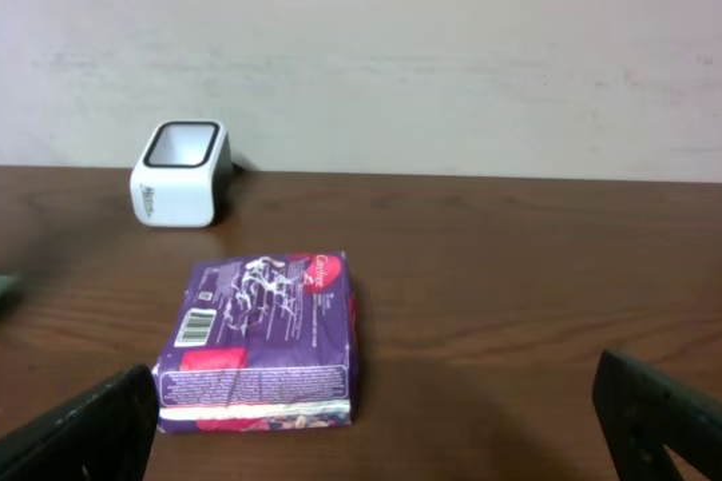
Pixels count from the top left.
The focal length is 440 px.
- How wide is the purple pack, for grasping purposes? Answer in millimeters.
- The purple pack: about 111 mm.
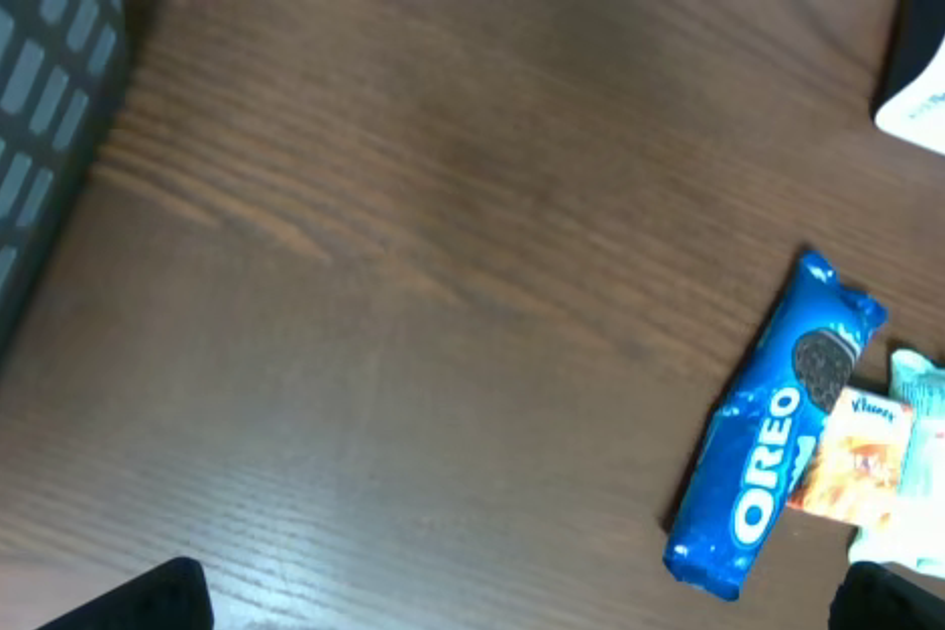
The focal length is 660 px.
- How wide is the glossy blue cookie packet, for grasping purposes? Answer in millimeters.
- The glossy blue cookie packet: about 53 mm.
